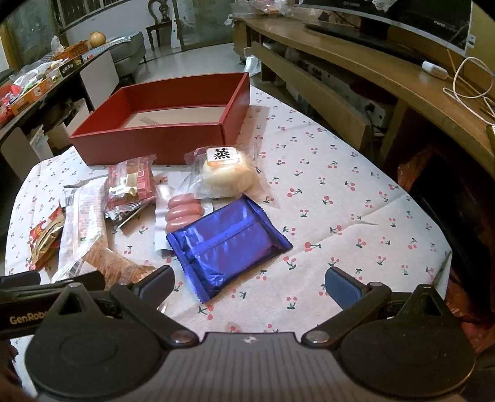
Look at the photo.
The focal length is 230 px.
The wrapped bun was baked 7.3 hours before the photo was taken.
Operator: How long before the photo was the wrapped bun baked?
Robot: 7.3 hours
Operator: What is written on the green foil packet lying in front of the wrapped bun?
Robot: That packet is blue, not green.
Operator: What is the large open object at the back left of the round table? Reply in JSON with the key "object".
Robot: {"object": "red box"}
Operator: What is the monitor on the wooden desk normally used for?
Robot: Displaying a computer's screen
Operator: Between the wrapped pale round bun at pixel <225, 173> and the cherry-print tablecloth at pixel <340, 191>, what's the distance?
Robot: 142 mm
